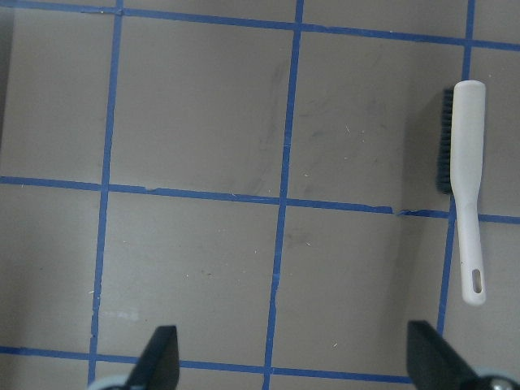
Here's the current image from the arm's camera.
What's the hand-relative offset to the white brush handle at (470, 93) (centimetres)? Leave out the unit. Positive means left and up and forward.
Answer: [-24, 15, 32]
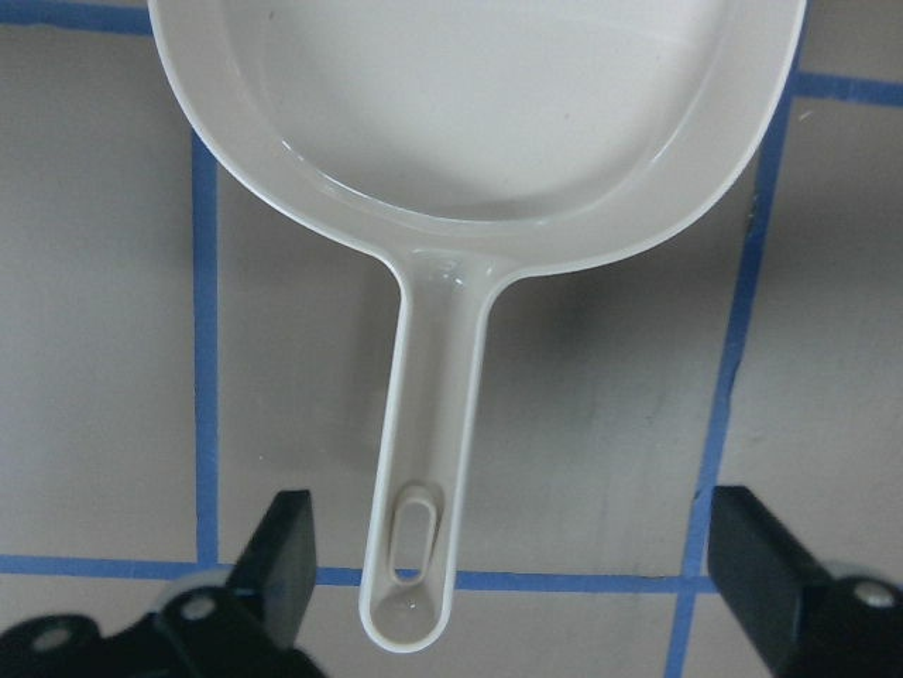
What's the hand-relative offset to the long handle (centimetres)? Leave out the unit. Positive means left and up and forward.
Answer: [2, 3, 11]
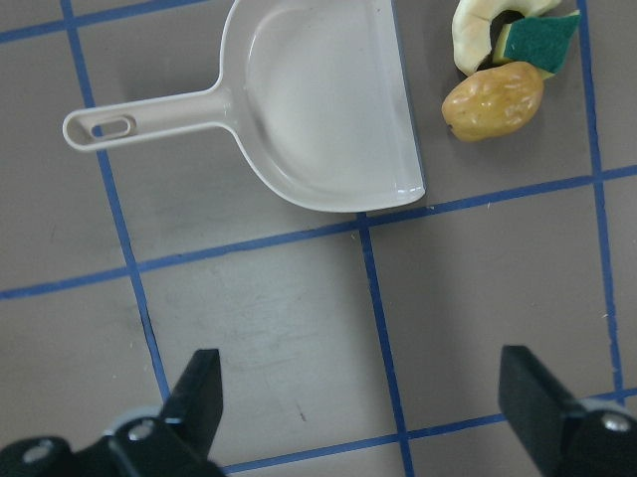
What's the hand-relative offset to the long handle (centimetres)? Leave out the unit. Positive means left and up and forward.
Answer: [19, 9, 23]
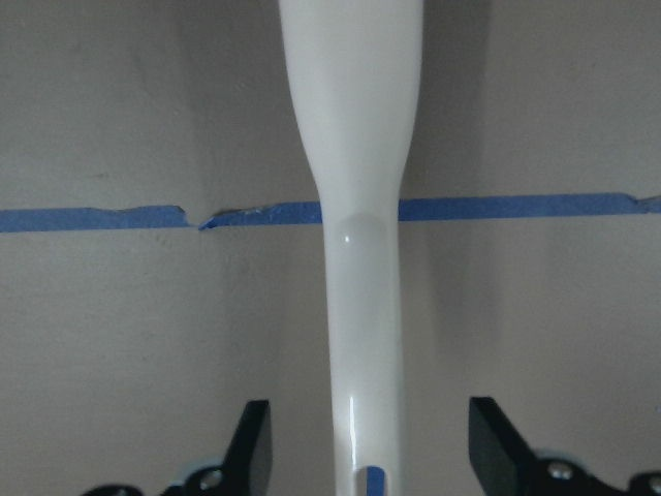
What's the hand-relative offset to the white brush handle (centimetres)? Leave out the unit. Positive means left and up and forward.
Answer: [1, 11, -2]
